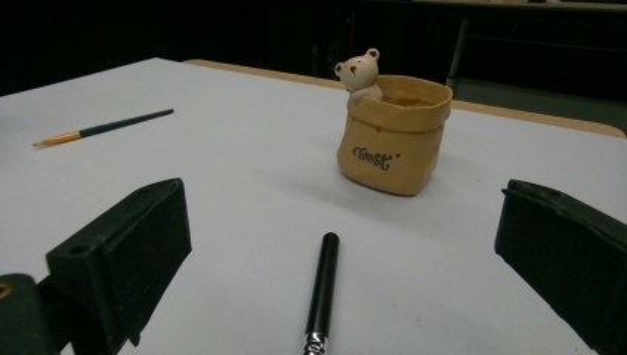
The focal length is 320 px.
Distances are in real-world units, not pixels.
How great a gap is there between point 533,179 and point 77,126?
1.621 feet

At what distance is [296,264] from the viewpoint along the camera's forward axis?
20.2 cm

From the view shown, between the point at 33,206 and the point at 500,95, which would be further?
the point at 500,95

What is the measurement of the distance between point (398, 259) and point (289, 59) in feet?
5.03

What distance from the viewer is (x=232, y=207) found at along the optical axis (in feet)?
0.82

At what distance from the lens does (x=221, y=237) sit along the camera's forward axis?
0.736 ft

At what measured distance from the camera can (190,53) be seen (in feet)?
4.71

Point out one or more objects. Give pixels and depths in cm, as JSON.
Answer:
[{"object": "black pen", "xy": [323, 289], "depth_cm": 17.3}, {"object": "dark-handled paintbrush", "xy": [104, 127], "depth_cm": 37.3}, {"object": "tan sack-shaped pot", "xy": [392, 139], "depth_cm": 23.2}]

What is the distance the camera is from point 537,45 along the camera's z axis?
1355 mm

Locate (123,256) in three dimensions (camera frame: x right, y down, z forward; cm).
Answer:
(-3.7, 1.5, 6.2)

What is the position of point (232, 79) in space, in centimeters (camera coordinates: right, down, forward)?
(-13.4, -16.5, 53.9)

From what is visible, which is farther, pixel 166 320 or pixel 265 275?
pixel 265 275

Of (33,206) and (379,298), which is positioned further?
(33,206)

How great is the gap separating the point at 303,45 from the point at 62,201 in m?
1.52

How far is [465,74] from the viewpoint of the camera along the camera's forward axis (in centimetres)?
154.8

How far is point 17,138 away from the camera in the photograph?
1.180ft

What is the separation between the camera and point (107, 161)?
1.032 feet

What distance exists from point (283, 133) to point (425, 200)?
177mm
